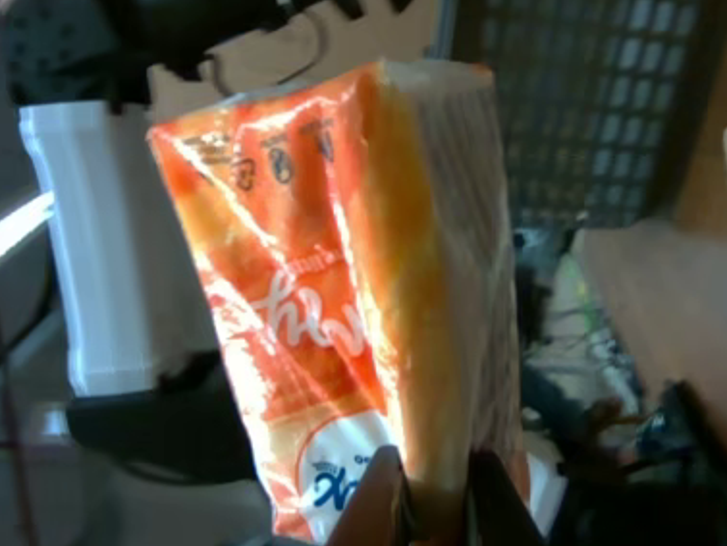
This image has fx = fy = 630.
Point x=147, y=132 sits 40.8 cm from the camera.
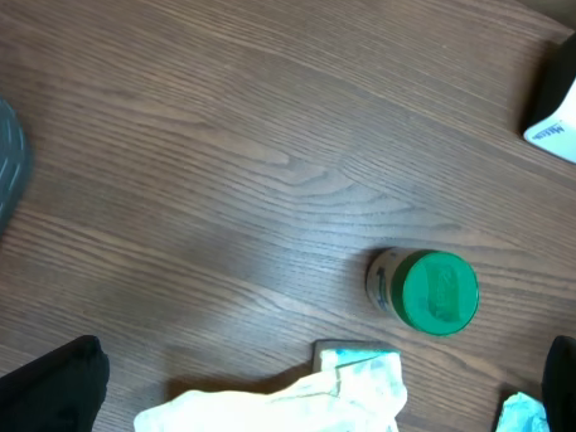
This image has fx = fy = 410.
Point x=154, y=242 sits 36.2 cm from the camera.
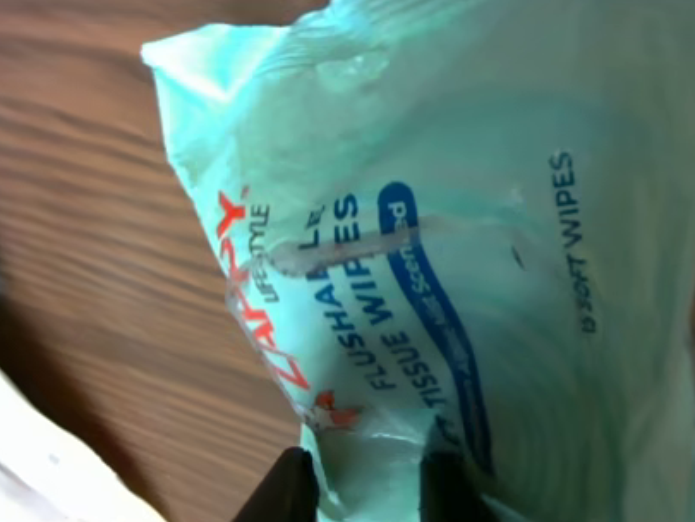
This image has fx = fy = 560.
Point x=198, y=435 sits 14.5 cm from the camera.
